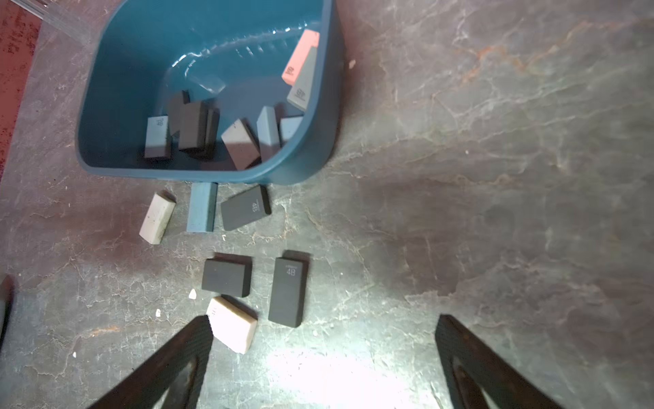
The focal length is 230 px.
(1) How far is the fingertip position from the cream block at (233, 329), in m?
Solution: 0.123
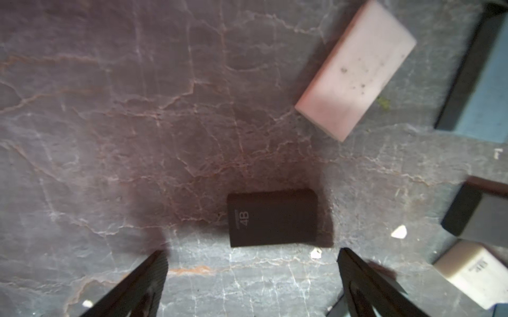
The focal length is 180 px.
(2) How far is the fingertip position from the black eraser at (271, 218), in m?
Solution: 0.026
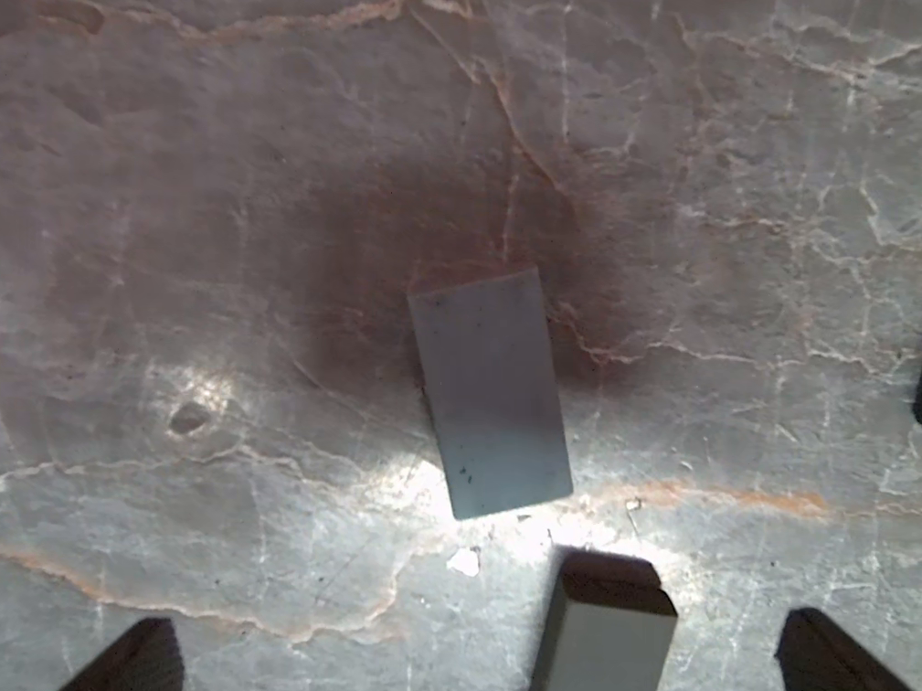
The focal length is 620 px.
(3) How far is the fingertip position from the dark grey eraser, in m?
Solution: 0.053
